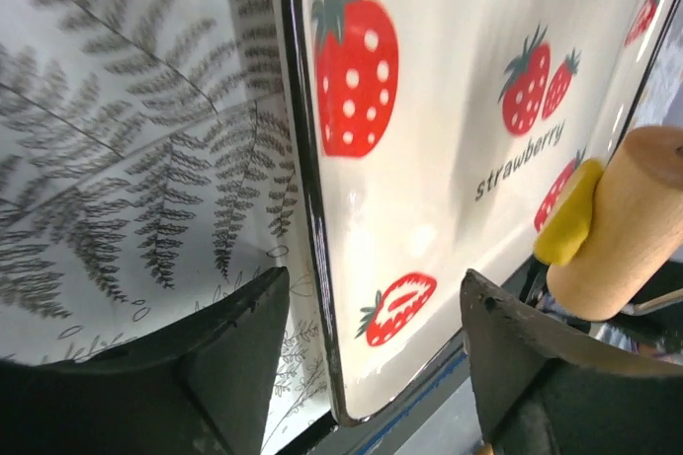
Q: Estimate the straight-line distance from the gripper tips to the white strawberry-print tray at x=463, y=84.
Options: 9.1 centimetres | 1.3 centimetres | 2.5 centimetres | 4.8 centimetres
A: 9.1 centimetres
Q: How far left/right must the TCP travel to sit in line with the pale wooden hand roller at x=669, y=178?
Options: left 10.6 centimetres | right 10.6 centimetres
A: right 10.6 centimetres
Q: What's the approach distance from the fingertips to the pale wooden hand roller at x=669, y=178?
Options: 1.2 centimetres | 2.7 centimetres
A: 2.7 centimetres
